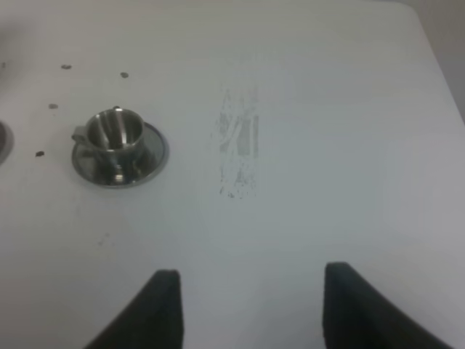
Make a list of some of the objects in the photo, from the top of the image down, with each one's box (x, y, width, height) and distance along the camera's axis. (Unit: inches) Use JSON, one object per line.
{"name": "metal cup", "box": [72, 107, 73, 70], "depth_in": 18.3}
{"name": "metal saucer", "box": [72, 123, 96, 65], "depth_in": 18.5}

